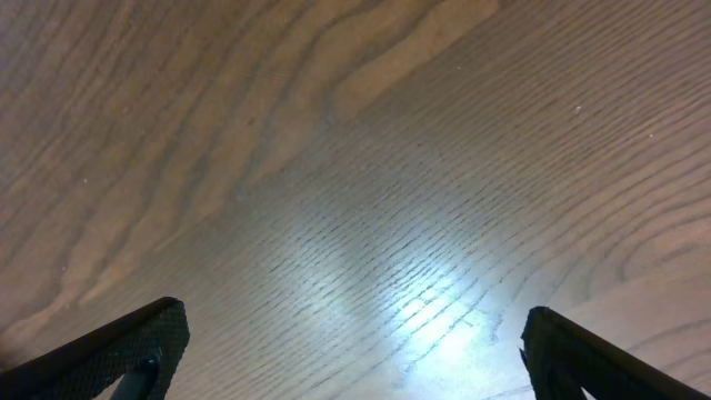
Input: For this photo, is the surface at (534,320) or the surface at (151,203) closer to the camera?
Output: The surface at (534,320) is closer to the camera.
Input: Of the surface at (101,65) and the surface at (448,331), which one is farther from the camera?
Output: Farther: the surface at (448,331)
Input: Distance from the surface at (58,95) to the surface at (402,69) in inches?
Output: Roughly 7.7 inches.
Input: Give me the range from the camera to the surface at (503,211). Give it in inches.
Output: 8.1 inches from the camera.
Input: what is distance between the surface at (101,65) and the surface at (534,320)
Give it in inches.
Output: 9.3 inches
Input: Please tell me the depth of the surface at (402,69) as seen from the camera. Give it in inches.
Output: About 7.4 inches.
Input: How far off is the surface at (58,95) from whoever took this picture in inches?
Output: The surface at (58,95) sits about 8.0 inches away.
